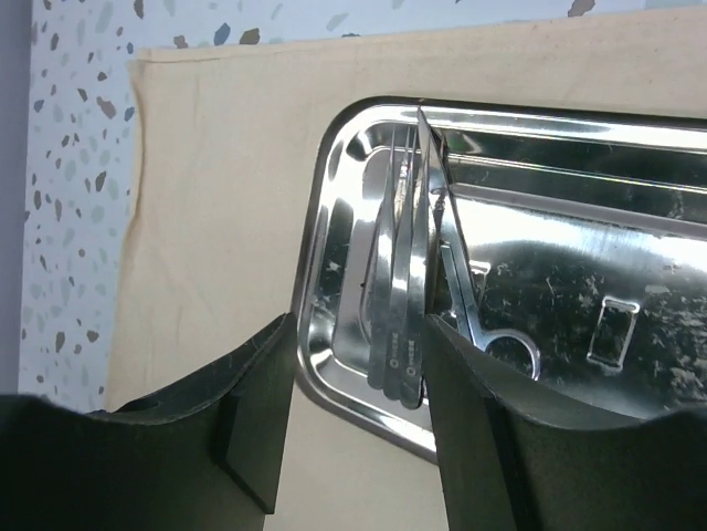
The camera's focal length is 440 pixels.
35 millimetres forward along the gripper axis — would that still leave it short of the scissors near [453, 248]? yes
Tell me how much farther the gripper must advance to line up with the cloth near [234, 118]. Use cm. Measured along the approach axis, the fingertips are short of the cloth near [234, 118] by 17.8 centimetres.
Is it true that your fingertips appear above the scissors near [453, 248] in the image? No.
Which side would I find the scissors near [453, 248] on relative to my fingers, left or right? To line up with the scissors near [453, 248], the gripper must shift right.
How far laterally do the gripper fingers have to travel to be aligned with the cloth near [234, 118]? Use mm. The lateral move that lines the hand up with the cloth near [234, 118] is 83 millimetres to the left.
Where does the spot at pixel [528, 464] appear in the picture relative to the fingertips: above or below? The spot at pixel [528, 464] appears below the fingertips in the picture.
